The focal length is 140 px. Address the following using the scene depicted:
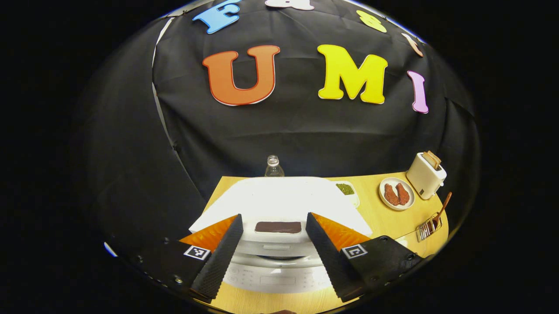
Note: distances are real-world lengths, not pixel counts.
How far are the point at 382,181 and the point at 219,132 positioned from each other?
2.502 ft

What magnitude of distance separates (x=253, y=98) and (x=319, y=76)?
0.284 m

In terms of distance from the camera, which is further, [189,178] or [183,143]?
[189,178]

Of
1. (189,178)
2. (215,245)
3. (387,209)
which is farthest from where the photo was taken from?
(189,178)

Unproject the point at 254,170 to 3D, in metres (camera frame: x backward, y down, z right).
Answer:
(-0.704, 0.061, -0.126)

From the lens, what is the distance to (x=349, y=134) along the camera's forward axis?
0.579 meters

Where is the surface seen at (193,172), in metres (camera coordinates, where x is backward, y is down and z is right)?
(-0.701, 0.084, -0.500)

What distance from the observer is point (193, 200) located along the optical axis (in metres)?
0.727

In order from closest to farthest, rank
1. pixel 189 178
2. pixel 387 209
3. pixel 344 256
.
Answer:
pixel 344 256, pixel 387 209, pixel 189 178

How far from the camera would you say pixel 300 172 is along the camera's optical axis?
0.714m

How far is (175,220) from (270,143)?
0.753 meters

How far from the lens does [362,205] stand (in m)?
0.414

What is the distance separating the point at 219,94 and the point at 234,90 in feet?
0.232

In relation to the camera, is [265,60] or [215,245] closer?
[215,245]

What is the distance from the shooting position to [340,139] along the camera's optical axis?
59.8 centimetres

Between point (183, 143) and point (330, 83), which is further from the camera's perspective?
point (183, 143)

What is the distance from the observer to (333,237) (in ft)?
0.309

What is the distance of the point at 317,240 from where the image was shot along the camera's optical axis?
0.350ft

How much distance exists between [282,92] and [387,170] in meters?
0.793

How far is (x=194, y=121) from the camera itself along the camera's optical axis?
526mm

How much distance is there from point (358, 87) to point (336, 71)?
125 millimetres

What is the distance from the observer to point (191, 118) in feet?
1.684

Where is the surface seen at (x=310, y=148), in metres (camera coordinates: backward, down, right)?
(-0.632, -0.057, 0.146)
